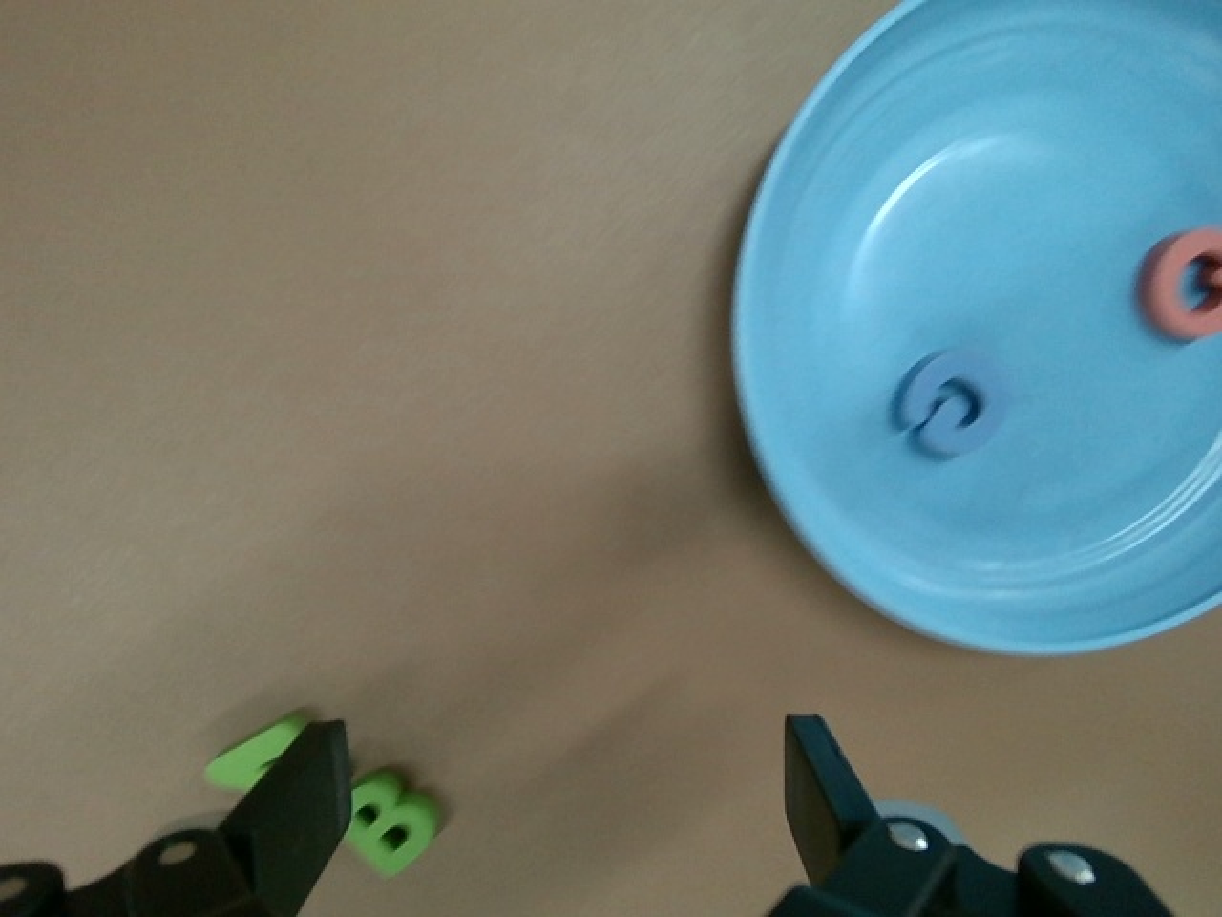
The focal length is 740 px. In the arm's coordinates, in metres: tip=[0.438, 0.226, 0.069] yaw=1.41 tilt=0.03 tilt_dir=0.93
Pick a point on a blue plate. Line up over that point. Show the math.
Blue plate: pixel (969, 191)
Spot straight below the gripper: (573, 616)
Gap right in the image ~ 0.122 m
Gap up in the image ~ 0.132 m
Image right, in the arm's axes = (cos(yaw), sin(yaw)) = (cos(1.41), sin(1.41)) = (0.160, 0.987)
Image up, in the arm's axes = (-sin(yaw), cos(yaw)) = (-0.987, 0.160)
Move = gap right * image right + gap up * image up = 0.122 * (0.160, 0.987) + 0.132 * (-0.987, 0.160) = (-0.111, 0.142) m
Goal = tip + move = (0.438, 0.226) + (-0.111, 0.142) = (0.327, 0.368) m
Distance to move = sqrt((-0.111)**2 + 0.142**2) = 0.180 m
Lined up already (within 0.02 m)? 0.180 >= 0.02, so no
